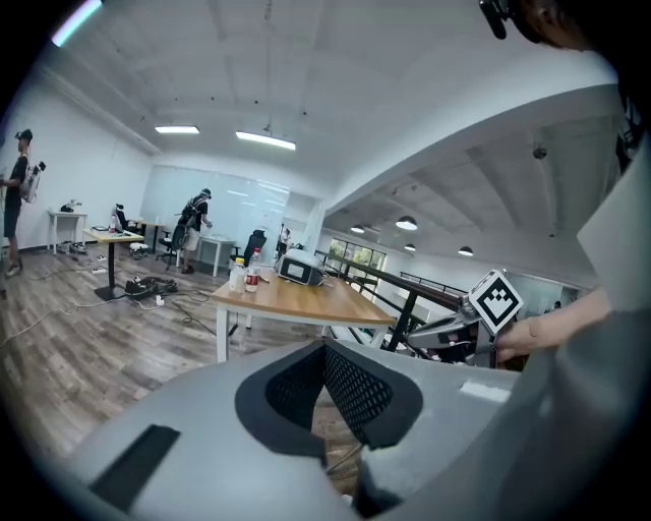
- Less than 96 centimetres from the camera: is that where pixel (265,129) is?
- No.
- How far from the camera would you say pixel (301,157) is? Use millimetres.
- 3734 millimetres.
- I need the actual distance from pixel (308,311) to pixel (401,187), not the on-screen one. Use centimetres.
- 484.6 centimetres.
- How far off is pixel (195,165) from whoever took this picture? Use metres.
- 3.119 metres.
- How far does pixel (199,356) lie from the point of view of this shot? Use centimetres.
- 95.5 centimetres.
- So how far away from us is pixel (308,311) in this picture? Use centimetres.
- 74.2 centimetres.
